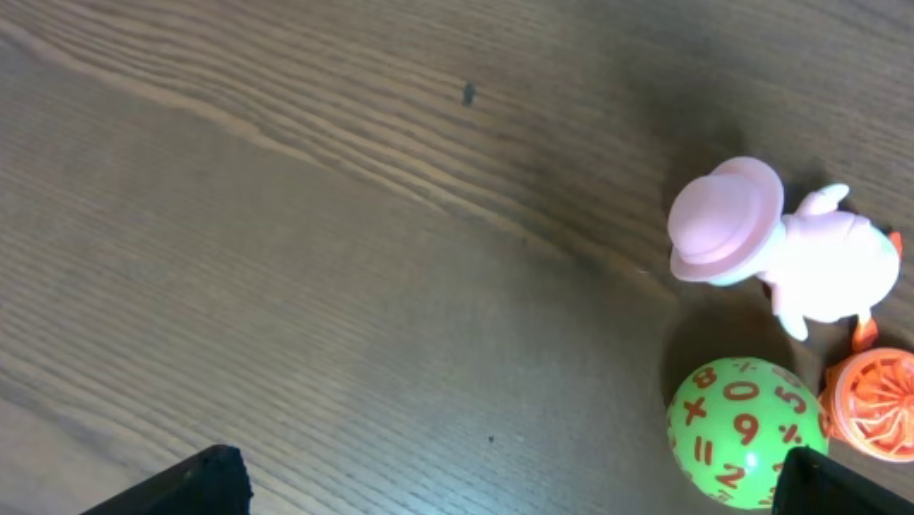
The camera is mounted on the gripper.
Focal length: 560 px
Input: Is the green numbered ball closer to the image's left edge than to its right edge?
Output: no
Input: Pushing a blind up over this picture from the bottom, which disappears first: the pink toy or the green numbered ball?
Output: the green numbered ball
